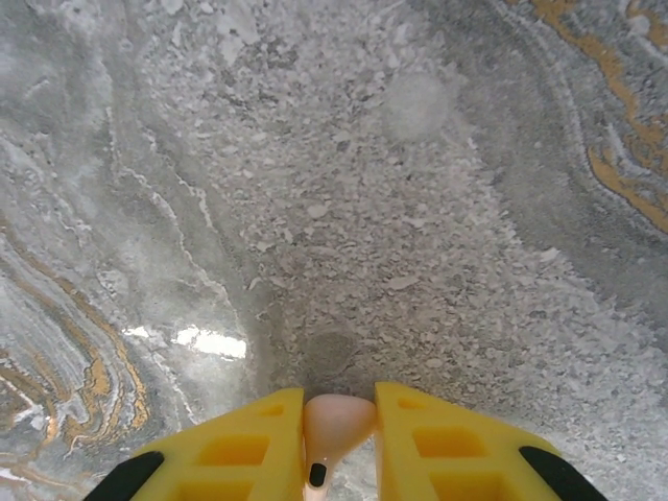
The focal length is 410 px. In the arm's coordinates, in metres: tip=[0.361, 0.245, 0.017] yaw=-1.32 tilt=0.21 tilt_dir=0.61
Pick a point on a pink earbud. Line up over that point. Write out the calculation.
Pink earbud: at (335, 430)
Spot straight below the gripper: (340, 404)
Gap right in the image ≈ -0.001 m
Gap up in the image ≈ 0.000 m
Image right, in the arm's axes = (cos(yaw), sin(yaw)) = (cos(-1.32), sin(-1.32)) = (0.248, -0.969)
Image up, in the arm's axes = (-sin(yaw), cos(yaw)) = (0.969, 0.248)
Move = gap right * image right + gap up * image up = -0.001 * (0.248, -0.969) + 0.000 * (0.969, 0.248) = (0.000, 0.001) m
Goal = tip + move = (0.361, 0.245) + (0.000, 0.001) = (0.361, 0.246) m
Length of the move = sqrt(0.000^2 + 0.001^2) = 0.001 m
Lined up already (within 0.02 m)? 0.001 < 0.02, so yes
